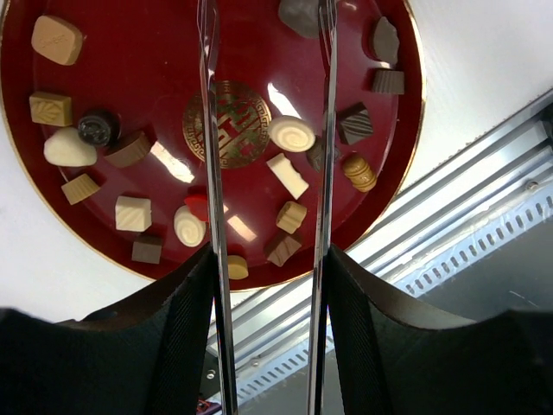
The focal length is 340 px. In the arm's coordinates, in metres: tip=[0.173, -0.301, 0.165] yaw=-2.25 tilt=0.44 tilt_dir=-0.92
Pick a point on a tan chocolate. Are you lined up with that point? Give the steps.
Tan chocolate: at (56, 39)
Where the gripper would land: (251, 154)
Offset right in the picture ≈ -0.126 m
Offset up in the picture ≈ 0.086 m
Picture right, in the arm's axes = (cos(yaw), sin(yaw)) = (cos(-2.25), sin(-2.25)) = (-0.628, -0.778)
Picture up, in the arm's axes = (-sin(yaw), cos(yaw)) = (0.778, -0.628)
Move = offset right · picture right + offset up · picture up = -0.126 · (-0.628, -0.778) + 0.086 · (0.778, -0.628) = (0.146, 0.044) m
Target = tip + move = (0.173, -0.301) + (0.146, 0.044) = (0.319, -0.257) m
Distance to move = √(0.146² + 0.044²) = 0.152 m
Lined up (within 0.02 m)? 0.152 ≥ 0.02, so no
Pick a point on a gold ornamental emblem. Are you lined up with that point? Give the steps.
Gold ornamental emblem: at (243, 111)
Where the gripper would land: (251, 154)
Offset right in the picture ≈ -0.005 m
Offset up in the picture ≈ 0.035 m
Picture right, in the arm's axes = (cos(yaw), sin(yaw)) = (cos(-2.25), sin(-2.25)) = (-0.628, -0.778)
Picture up, in the arm's axes = (-sin(yaw), cos(yaw)) = (0.778, -0.628)
Move = offset right · picture right + offset up · picture up = -0.005 · (-0.628, -0.778) + 0.035 · (0.778, -0.628) = (0.030, -0.018) m
Target = tip + move = (0.173, -0.301) + (0.030, -0.018) = (0.203, -0.319) m
Distance to move = √(0.030² + (-0.018)²) = 0.035 m
Lined up (within 0.02 m)? 0.035 ≥ 0.02, so no
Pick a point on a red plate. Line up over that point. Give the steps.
Red plate: at (135, 69)
Where the gripper would land: (251, 154)
Offset right in the picture ≈ -0.082 m
Offset up in the picture ≈ 0.067 m
Picture right, in the arm's axes = (cos(yaw), sin(yaw)) = (cos(-2.25), sin(-2.25)) = (-0.628, -0.778)
Picture up, in the arm's axes = (-sin(yaw), cos(yaw)) = (0.778, -0.628)
Move = offset right · picture right + offset up · picture up = -0.082 · (-0.628, -0.778) + 0.067 · (0.778, -0.628) = (0.104, 0.022) m
Target = tip + move = (0.173, -0.301) + (0.104, 0.022) = (0.277, -0.279) m
Distance to move = √(0.104² + 0.022²) = 0.106 m
Lined up to begin with (within 0.02 m)? 0.106 ≥ 0.02, so no
